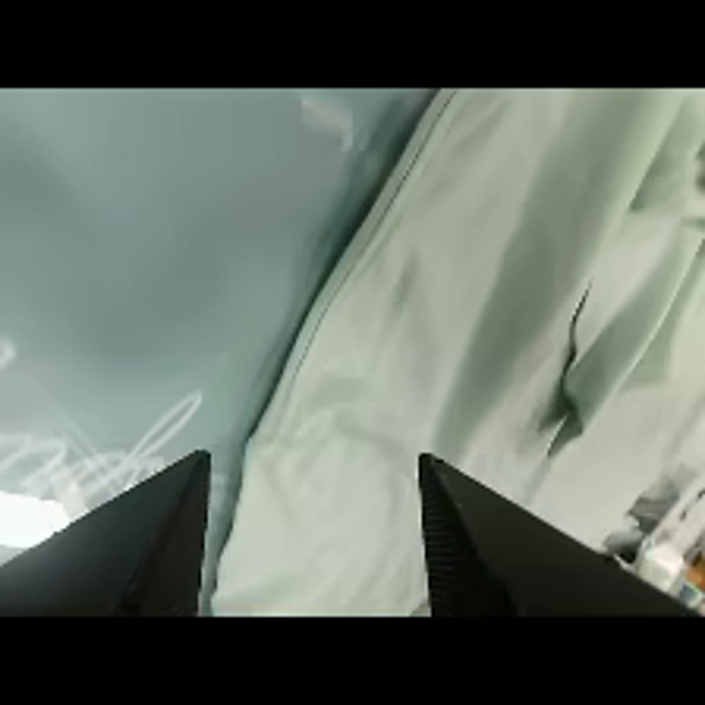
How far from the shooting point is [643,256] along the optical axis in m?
0.415

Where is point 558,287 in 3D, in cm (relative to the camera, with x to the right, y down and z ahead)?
(11.0, -3.7, 36.0)

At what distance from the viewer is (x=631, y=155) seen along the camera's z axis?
34.3 centimetres

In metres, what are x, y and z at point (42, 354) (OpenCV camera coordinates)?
(-0.068, -0.003, 0.181)

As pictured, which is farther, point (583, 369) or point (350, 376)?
point (583, 369)

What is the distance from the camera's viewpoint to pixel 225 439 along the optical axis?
24.4cm

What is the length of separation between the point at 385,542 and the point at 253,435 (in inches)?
5.58

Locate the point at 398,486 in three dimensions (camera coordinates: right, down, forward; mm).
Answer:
(32, 56, 347)

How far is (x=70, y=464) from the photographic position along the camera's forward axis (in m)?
0.204

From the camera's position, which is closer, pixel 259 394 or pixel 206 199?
pixel 206 199

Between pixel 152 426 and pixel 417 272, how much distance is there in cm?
11.2

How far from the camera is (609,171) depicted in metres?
0.337

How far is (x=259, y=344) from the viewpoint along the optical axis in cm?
23.4

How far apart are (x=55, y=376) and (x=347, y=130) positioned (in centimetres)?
10.6

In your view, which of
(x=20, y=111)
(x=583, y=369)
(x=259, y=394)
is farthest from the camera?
(x=583, y=369)

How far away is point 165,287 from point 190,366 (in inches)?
1.13

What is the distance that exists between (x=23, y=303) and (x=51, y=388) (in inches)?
1.01

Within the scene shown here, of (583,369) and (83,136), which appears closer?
(83,136)

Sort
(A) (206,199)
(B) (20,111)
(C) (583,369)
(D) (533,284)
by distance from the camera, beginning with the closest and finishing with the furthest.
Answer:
(B) (20,111), (A) (206,199), (D) (533,284), (C) (583,369)

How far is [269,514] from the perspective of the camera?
0.285 metres

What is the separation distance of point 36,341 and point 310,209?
89 mm

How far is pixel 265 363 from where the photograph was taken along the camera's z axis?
24.0 centimetres

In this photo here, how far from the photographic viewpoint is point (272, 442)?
26.3cm
